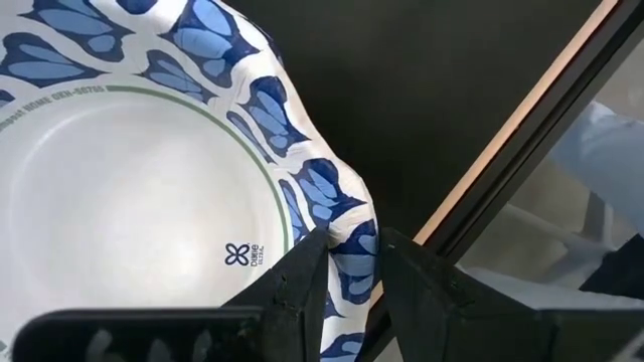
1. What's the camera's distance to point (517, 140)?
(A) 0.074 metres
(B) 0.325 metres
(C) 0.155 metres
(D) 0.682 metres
C
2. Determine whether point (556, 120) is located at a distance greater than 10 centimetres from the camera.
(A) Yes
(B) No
A
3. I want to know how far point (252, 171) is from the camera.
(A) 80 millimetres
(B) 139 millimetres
B
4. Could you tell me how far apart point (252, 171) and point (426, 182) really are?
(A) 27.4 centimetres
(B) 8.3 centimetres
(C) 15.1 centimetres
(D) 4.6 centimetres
B
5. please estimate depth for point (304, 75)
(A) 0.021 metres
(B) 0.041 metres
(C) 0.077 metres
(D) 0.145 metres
D
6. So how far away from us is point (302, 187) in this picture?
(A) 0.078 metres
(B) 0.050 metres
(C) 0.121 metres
C
